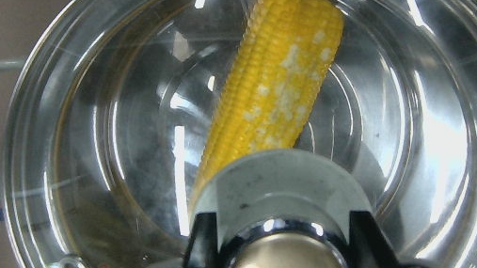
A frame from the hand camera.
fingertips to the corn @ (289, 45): 0.8 centimetres right, 6.7 centimetres up, 7.5 centimetres forward
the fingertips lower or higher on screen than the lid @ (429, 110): lower
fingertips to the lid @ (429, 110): 9.1 centimetres right, 2.9 centimetres up, 9.6 centimetres forward
